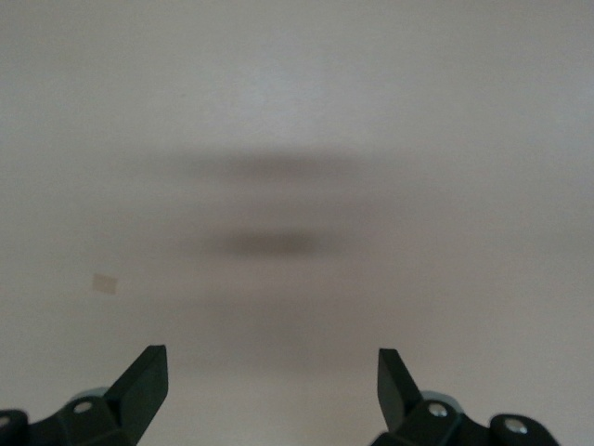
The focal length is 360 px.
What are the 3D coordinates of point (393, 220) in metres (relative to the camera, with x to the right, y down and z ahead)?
(0.123, -0.005, 0.468)

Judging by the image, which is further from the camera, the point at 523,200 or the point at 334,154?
the point at 523,200

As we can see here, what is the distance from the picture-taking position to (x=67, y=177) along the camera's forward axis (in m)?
0.431

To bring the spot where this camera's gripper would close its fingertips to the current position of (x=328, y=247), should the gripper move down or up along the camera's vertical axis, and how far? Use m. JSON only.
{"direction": "up", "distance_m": 0.029}

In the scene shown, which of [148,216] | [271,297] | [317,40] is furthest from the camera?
[271,297]

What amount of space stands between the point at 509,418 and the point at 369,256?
38.2cm

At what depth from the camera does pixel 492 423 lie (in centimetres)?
9.7

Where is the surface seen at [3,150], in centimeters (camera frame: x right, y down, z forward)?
(-34.9, -8.8, 41.9)

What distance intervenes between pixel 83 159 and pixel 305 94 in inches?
10.91

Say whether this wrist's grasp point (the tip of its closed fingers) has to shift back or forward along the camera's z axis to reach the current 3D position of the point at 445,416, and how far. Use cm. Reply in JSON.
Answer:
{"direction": "back", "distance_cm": 6.4}

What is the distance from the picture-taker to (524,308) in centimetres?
51.3

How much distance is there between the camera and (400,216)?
467 millimetres

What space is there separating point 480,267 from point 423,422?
449 millimetres

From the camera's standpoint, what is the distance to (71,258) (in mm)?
457

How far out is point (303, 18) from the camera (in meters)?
0.402

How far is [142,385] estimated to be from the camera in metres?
0.126

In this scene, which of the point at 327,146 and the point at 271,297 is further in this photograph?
the point at 271,297

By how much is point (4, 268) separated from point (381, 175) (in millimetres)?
496

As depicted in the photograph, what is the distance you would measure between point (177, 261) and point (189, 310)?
7.1 centimetres

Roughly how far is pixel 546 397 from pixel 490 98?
1.525 feet

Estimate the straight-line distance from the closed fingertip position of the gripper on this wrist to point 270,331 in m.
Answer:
0.347

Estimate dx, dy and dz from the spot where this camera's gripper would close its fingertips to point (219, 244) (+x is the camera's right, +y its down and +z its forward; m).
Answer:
(-0.092, -0.034, 0.299)

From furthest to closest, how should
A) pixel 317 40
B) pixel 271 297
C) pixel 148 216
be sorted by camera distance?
pixel 271 297 → pixel 148 216 → pixel 317 40

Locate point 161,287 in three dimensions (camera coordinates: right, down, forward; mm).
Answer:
(-181, 83, 473)

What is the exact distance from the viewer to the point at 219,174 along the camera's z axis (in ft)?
1.444

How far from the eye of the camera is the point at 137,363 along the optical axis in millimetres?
131

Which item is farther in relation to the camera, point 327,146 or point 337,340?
point 337,340
